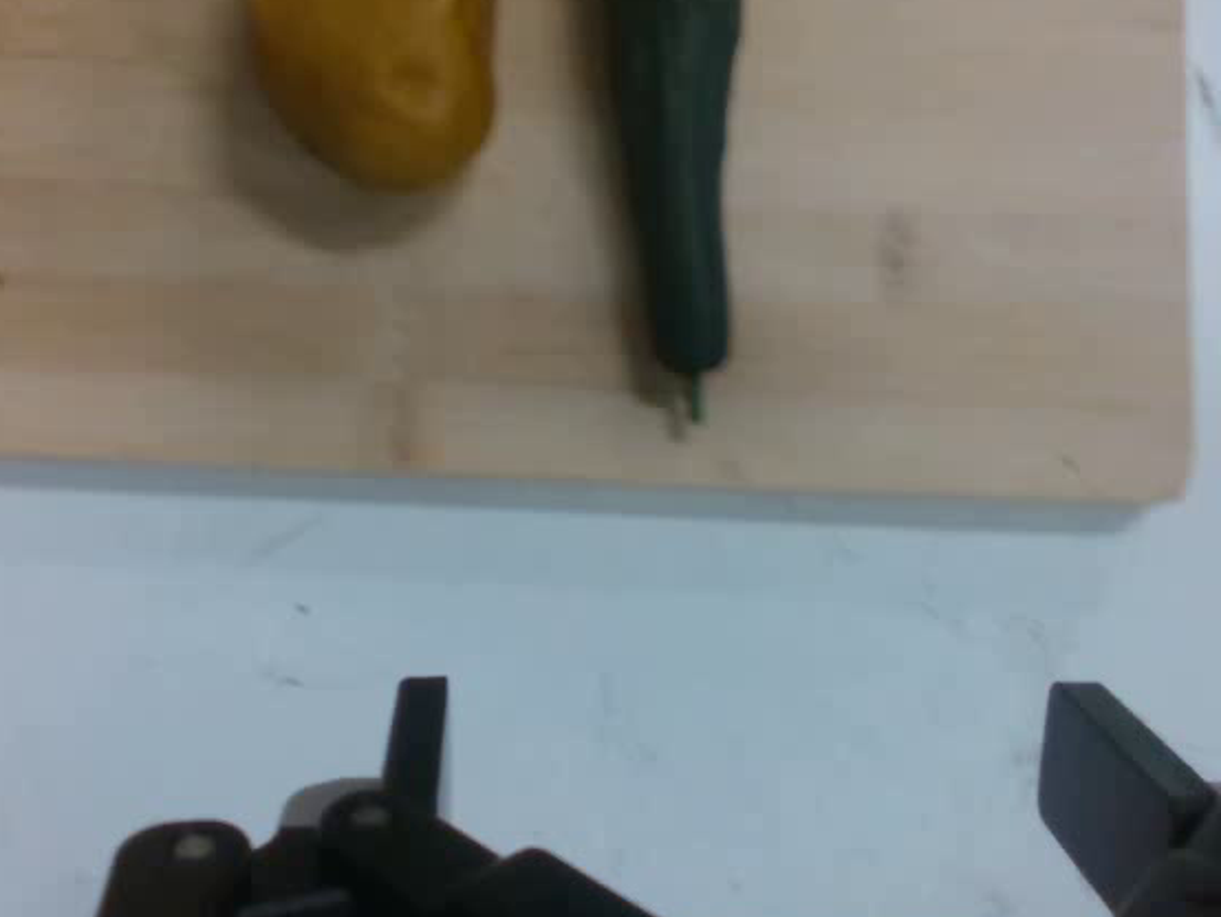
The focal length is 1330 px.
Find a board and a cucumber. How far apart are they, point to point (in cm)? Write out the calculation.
Board: at (144, 281), depth ~ 33.3 cm
Cucumber: at (675, 148), depth ~ 30.6 cm
Difference across the image ~ 13.2 cm
Depth difference = 33.3 - 30.6 = 2.7 cm
Distance = sqrt(difference across the image**2 + depth difference**2) = sqrt(13.2**2 + 2.7**2) = 13.5 cm
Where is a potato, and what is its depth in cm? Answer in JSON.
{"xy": [373, 62], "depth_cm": 28.6}
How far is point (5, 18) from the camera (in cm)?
34.1
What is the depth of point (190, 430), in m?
0.329
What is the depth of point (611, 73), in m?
0.329
